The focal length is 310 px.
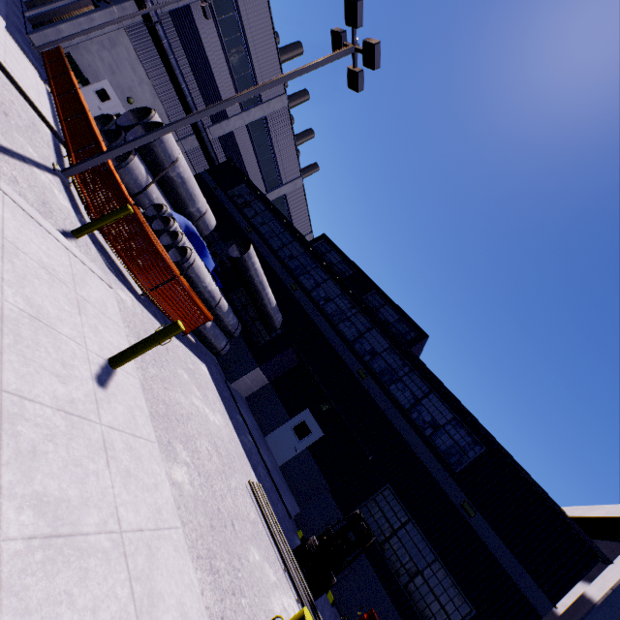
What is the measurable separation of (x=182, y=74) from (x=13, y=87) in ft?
51.9

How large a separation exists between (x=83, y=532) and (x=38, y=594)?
2.01 feet

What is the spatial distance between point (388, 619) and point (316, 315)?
11380 millimetres

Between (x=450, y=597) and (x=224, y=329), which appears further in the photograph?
(x=224, y=329)

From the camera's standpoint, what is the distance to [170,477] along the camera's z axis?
489 centimetres

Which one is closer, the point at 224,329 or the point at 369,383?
the point at 369,383

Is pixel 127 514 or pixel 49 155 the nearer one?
pixel 127 514

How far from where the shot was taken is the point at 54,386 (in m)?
3.40

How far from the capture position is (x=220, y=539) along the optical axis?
5285mm

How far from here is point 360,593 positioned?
32.4ft

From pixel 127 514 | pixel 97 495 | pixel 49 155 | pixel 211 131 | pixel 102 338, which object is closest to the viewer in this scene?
pixel 97 495

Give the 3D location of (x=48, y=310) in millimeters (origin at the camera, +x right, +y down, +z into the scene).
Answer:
(-3454, 6, 4102)

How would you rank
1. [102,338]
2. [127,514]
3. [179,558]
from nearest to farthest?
[127,514] → [179,558] → [102,338]

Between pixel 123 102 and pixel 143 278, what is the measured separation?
20.3 metres

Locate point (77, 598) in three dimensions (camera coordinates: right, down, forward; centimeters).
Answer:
(-175, 218, 234)

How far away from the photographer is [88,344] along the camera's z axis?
455cm

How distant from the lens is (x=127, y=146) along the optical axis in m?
8.80

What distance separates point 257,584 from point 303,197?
115 ft

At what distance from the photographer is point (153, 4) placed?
18469 millimetres

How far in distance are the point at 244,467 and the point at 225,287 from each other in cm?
1093

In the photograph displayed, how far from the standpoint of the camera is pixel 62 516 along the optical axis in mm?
2602

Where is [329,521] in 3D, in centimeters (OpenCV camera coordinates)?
(71, 752, 1102)

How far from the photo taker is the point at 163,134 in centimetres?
905
